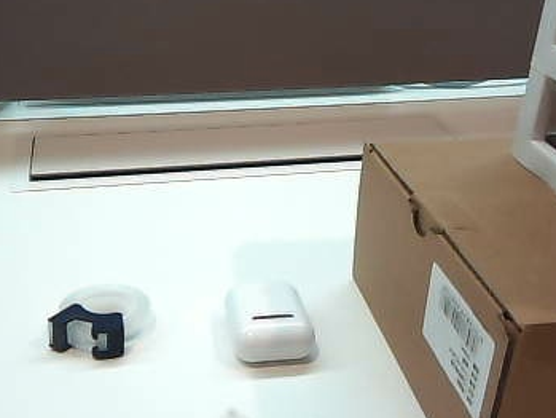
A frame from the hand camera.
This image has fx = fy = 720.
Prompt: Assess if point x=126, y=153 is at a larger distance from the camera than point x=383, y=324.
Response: yes

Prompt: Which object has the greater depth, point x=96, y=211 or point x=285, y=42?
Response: Point x=285, y=42 is farther.

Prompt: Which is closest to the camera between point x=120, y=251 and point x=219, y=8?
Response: Point x=120, y=251, it seems.

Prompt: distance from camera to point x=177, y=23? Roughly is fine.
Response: The depth is 0.66 metres.

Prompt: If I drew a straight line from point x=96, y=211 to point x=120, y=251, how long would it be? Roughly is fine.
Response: It comes to 0.06 metres.

